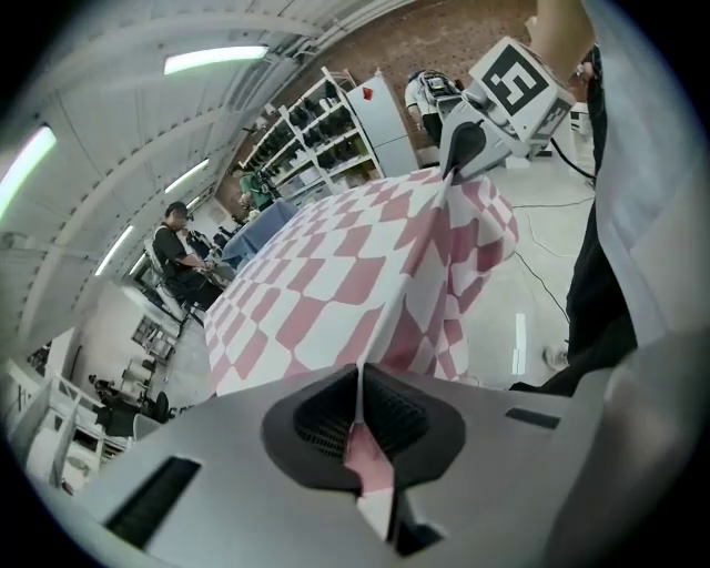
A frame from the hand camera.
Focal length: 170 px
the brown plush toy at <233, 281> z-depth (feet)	Brown plush toy not found
tablecloth (x, y)	<334, 301>
the table at <257, 232> z distance from camera (feet)	4.9
